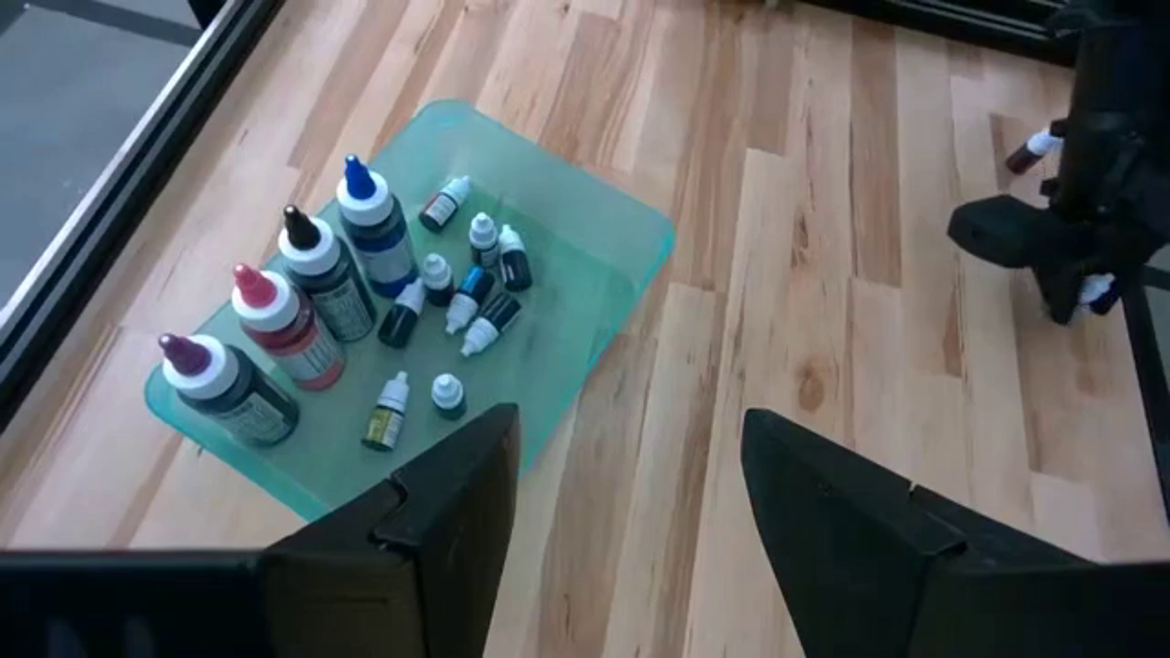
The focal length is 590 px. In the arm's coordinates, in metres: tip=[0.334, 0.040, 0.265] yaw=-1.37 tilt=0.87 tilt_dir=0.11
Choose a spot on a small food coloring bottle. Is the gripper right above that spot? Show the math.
Small food coloring bottle: at (282, 326)
Where the gripper would land: (562, 596)
Offset right in the image ~ -0.147 m
Offset up in the image ~ 0.112 m
Image right, in the arm's axes = (cos(yaw), sin(yaw)) = (cos(-1.37), sin(-1.37)) = (0.199, -0.980)
Image up, in the arm's axes = (-sin(yaw), cos(yaw)) = (0.980, 0.199)
Move = offset right * image right + offset up * image up = -0.147 * (0.199, -0.980) + 0.112 * (0.980, 0.199) = (0.081, 0.166) m
Goal = tip + move = (0.334, 0.040) + (0.081, 0.166) = (0.415, 0.206) m
Distance to move = sqrt(0.081**2 + 0.166**2) = 0.185 m
Lined up (within 0.02 m)? 0.185 >= 0.02, so no
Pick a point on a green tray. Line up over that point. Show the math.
Green tray: at (598, 238)
Where the gripper would land: (562, 596)
Offset right in the image ~ 0.020 m
Offset up in the image ~ 0.240 m
Image right, in the arm's axes = (cos(yaw), sin(yaw)) = (cos(-1.37), sin(-1.37)) = (0.199, -0.980)
Image up, in the arm's axes = (-sin(yaw), cos(yaw)) = (0.980, 0.199)
Move = offset right * image right + offset up * image up = 0.020 * (0.199, -0.980) + 0.240 * (0.980, 0.199) = (0.239, 0.028) m
Goal = tip + move = (0.334, 0.040) + (0.239, 0.028) = (0.573, 0.068) m
Distance to move = sqrt(0.239**2 + 0.028**2) = 0.241 m
Lined up to begin with (within 0.02 m)? 0.241 >= 0.02, so no
